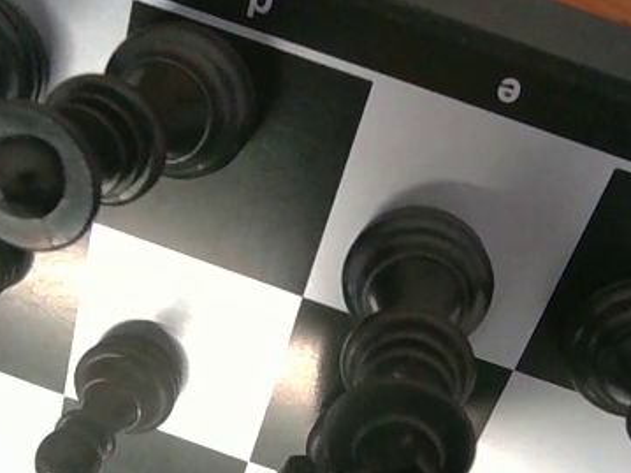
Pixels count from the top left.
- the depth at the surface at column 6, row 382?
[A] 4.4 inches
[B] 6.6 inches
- [A]
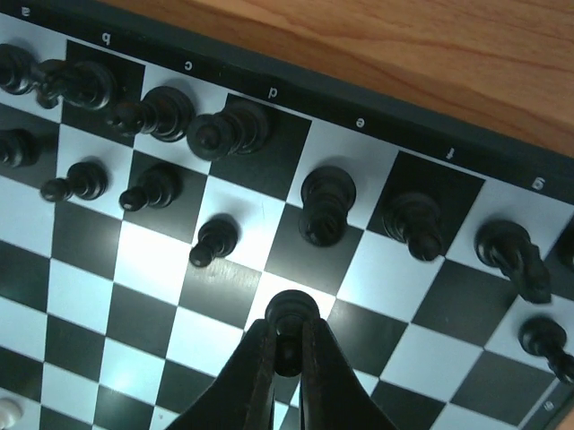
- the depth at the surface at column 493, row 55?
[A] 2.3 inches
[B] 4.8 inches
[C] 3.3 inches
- [B]
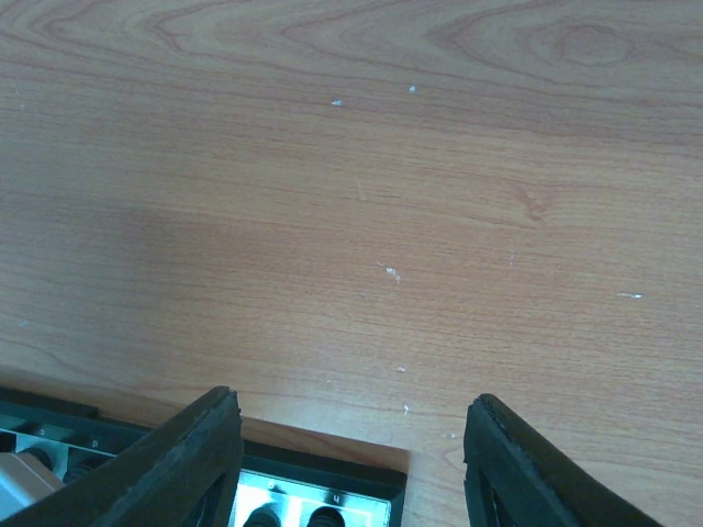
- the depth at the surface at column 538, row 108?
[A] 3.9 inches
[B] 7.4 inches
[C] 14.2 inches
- [B]
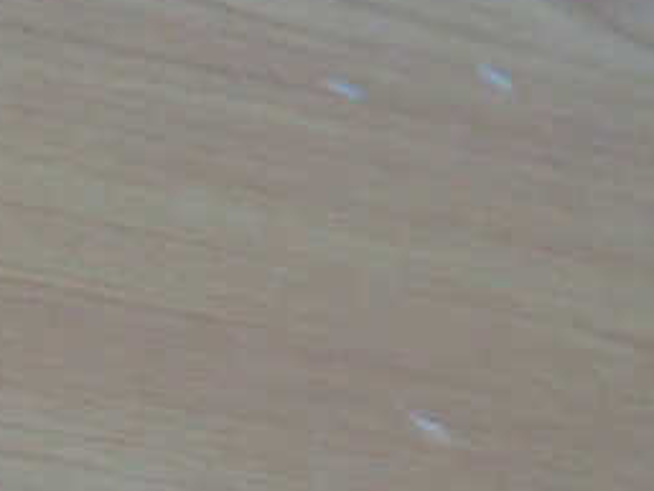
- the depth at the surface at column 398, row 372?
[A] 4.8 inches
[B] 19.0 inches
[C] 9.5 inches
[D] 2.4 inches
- [C]
